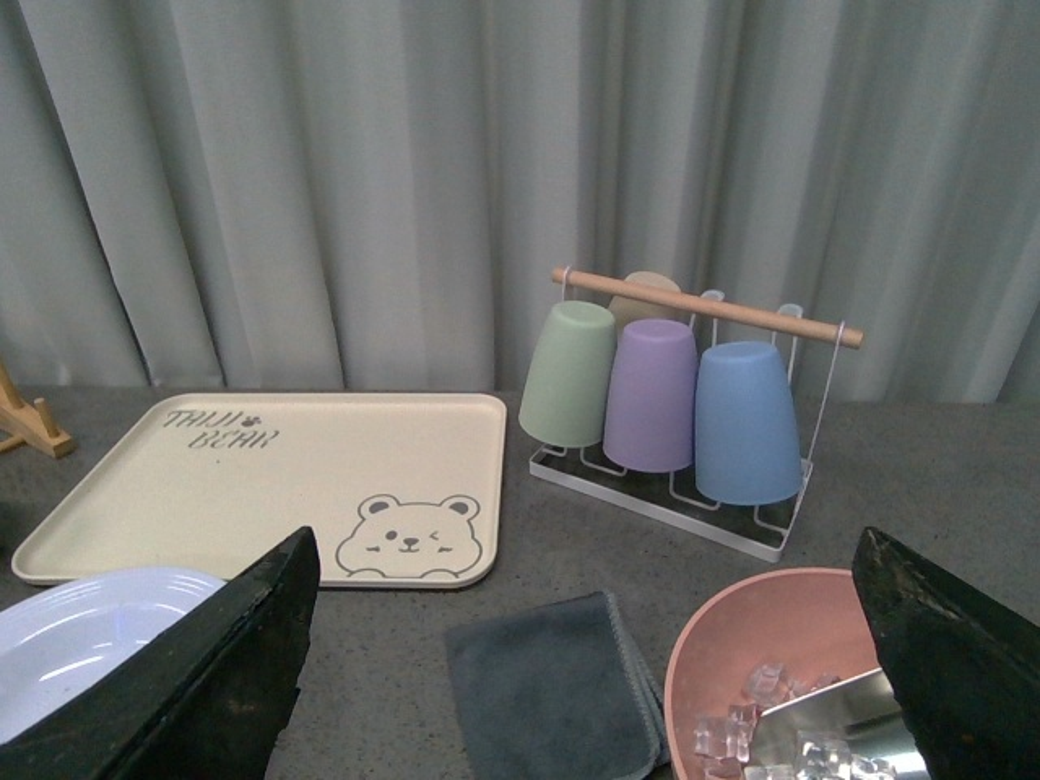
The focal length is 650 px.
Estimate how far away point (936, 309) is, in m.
0.696
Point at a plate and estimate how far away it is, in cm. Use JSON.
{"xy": [82, 649], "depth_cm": 42.3}
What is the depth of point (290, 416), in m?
0.704
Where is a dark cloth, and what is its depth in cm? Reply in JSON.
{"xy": [553, 684], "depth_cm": 40.7}
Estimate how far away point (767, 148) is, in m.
0.621
